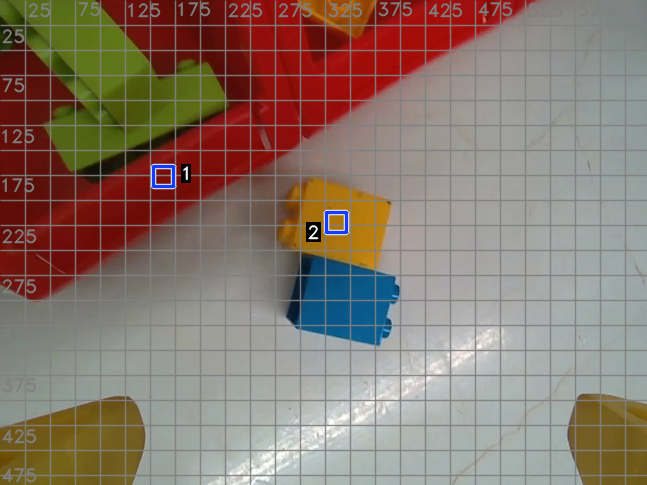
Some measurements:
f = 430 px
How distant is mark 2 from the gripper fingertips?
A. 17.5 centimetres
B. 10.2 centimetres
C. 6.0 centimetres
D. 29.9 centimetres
B
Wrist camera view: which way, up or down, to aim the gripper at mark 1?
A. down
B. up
B
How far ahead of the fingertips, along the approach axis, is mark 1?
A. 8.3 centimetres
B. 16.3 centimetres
A
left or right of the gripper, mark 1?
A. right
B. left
B
